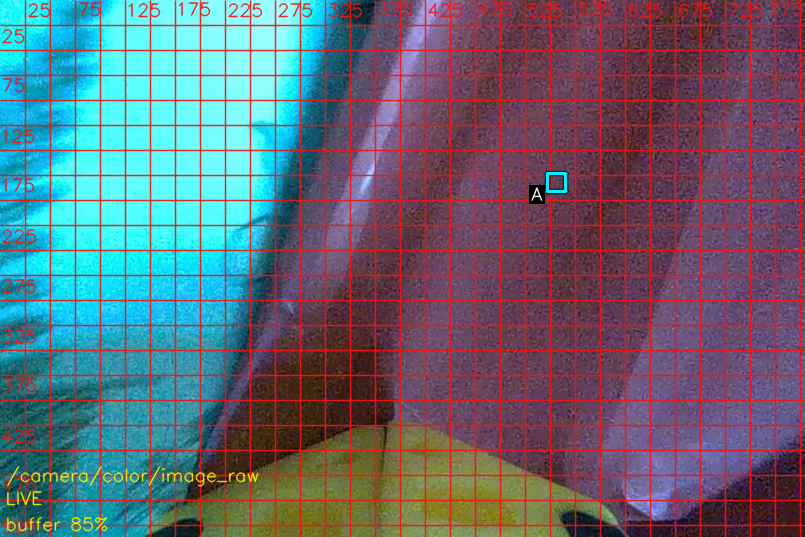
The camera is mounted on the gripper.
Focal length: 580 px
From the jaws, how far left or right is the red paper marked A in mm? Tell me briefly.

Around 25 mm right.

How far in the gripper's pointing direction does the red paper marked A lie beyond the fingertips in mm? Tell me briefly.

Roughly 10 mm.

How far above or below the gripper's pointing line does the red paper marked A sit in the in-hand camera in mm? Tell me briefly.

43 mm up.

